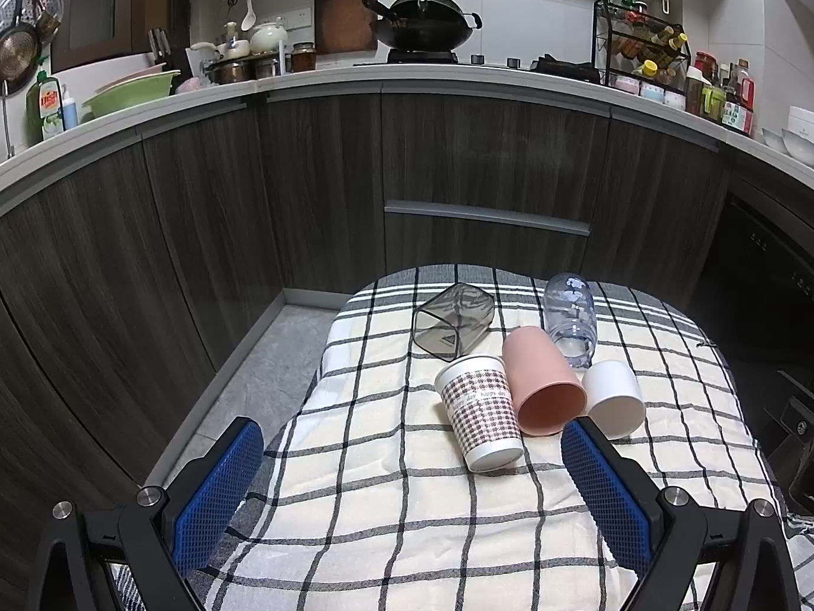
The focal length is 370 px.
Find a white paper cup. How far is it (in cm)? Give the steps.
Position in the image: (480, 411)
Endpoints: (450, 425), (511, 400)
Span in pixels = sqrt((511 - 450)^2 + (425 - 400)^2) = 66 px
Real span: about 5.8 cm
Depth = focal length * real span / span in pixels = 370 * 5.8 / 66 = 32.5 cm
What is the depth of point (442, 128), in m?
0.844
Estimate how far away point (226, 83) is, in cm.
110.9
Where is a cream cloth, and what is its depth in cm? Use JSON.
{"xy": [392, 553], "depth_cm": 24.7}
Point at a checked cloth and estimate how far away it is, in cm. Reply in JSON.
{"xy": [416, 536], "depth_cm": 26.1}
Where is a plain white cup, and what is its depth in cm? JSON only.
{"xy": [614, 398], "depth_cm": 30.2}
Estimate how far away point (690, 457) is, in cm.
29.9
